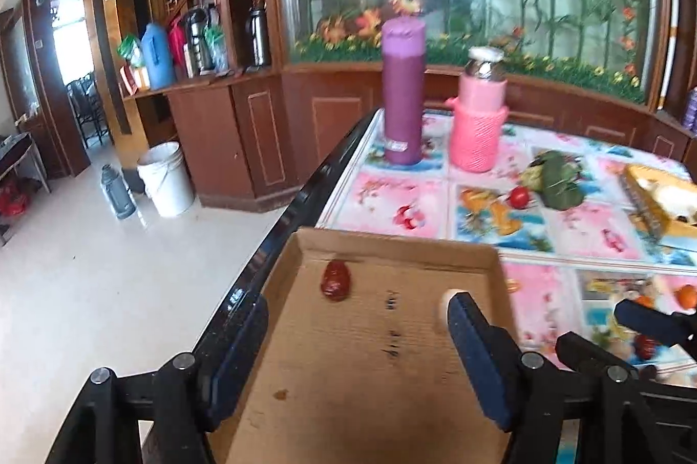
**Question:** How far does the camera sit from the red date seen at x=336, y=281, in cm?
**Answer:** 27.7 centimetres

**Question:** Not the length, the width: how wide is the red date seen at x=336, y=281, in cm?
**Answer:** 2.9 centimetres

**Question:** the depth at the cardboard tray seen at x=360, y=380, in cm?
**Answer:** 22.1 centimetres

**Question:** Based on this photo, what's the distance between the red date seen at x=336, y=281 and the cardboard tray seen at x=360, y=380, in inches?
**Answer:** 3.6 inches

